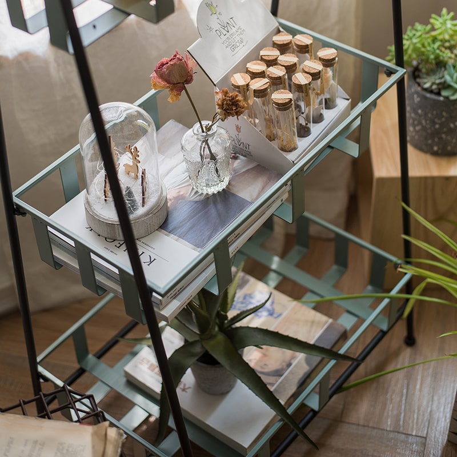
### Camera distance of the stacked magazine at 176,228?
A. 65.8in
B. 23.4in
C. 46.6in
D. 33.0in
C

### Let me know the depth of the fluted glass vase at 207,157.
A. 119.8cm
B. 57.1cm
A

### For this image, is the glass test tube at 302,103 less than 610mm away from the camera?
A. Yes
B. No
B

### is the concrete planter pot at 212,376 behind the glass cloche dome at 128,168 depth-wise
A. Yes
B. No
A

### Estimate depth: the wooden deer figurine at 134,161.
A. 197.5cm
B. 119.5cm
B

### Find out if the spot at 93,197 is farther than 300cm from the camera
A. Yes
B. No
B

